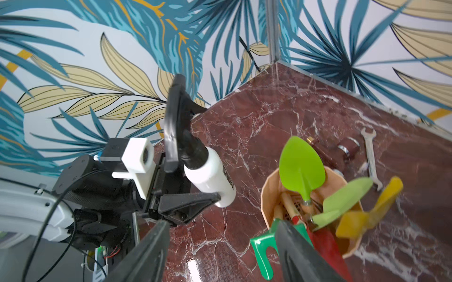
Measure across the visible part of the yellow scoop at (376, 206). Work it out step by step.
Physical size: about 8.3 cm
Edges: (337, 237), (402, 187)
Size in the image = sqrt((402 - 337)^2 + (237 - 187)^2) = 82 px
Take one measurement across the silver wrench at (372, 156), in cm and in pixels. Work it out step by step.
Physical size: about 13.0 cm
Edges: (368, 133), (379, 190)
Size in the image = sqrt((379 - 368)^2 + (190 - 133)^2) = 58 px
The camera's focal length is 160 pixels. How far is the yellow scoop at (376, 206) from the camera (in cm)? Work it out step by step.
Distance = focal length * physical size / size in the image = 160 * 8.3 / 82 = 16.2 cm
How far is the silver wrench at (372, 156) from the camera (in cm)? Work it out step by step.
Distance = focal length * physical size / size in the image = 160 * 13.0 / 58 = 35.9 cm
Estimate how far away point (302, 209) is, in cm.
28.1
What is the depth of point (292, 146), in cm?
26.1
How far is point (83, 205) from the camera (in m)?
0.227
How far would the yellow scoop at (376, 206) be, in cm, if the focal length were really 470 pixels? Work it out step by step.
Distance = focal length * physical size / size in the image = 470 * 8.3 / 82 = 47.6 cm
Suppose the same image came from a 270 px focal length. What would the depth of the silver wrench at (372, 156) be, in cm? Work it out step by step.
Distance = focal length * physical size / size in the image = 270 * 13.0 / 58 = 60.5 cm
